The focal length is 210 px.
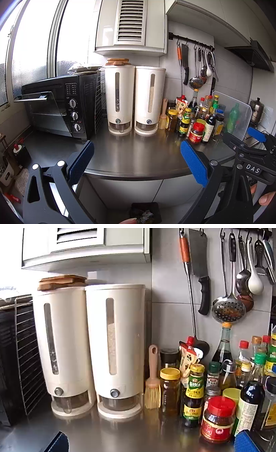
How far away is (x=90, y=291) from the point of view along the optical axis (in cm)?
52.7

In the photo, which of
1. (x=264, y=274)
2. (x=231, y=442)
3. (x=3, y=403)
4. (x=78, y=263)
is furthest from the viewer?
(x=78, y=263)

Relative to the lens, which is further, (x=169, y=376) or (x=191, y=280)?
(x=191, y=280)

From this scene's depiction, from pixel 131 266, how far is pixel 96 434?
0.606 metres

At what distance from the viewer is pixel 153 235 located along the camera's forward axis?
63.4 centimetres

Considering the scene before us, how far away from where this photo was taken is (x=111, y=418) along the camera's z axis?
23.52 inches

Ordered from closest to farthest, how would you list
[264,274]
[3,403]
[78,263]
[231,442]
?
[231,442]
[3,403]
[264,274]
[78,263]

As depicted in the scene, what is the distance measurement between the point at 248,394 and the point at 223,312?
298 mm

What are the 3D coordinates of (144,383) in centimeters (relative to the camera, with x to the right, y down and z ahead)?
(2.0, 14.0, 65.3)

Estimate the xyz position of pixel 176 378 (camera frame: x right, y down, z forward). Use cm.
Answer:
(11.3, 11.1, 58.6)

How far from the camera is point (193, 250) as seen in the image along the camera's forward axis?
620mm

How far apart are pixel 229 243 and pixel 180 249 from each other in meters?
0.166

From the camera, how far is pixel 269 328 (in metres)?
0.678

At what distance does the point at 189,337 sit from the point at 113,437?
1.158 ft

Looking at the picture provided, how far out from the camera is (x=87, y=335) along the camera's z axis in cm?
61.0

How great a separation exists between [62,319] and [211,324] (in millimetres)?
483

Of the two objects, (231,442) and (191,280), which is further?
(191,280)

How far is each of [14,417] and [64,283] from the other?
0.449 meters

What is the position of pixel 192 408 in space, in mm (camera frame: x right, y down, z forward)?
(149, 185, 528)

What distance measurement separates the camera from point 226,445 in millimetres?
452

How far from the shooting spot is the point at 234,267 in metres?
0.593

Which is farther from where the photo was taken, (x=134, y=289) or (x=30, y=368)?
(x=30, y=368)

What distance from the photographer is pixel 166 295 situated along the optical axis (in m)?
0.679
